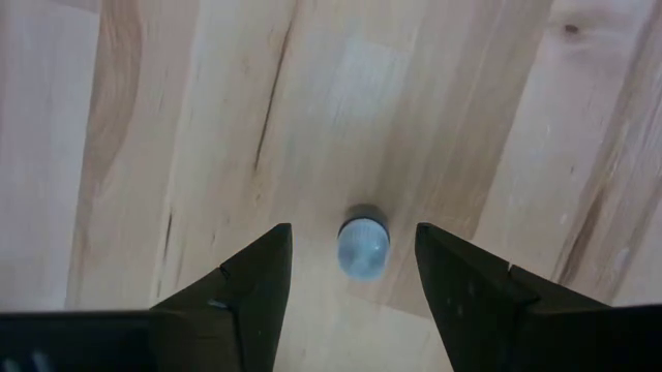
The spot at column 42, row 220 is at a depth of 16.2 centimeters.
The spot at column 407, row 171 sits 13.6 centimeters from the camera.
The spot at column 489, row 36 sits 12.5 centimeters from the camera.
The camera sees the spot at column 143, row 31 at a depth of 14.2 centimeters.
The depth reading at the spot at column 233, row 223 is 14.9 centimeters.
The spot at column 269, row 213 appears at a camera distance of 14.6 centimeters.
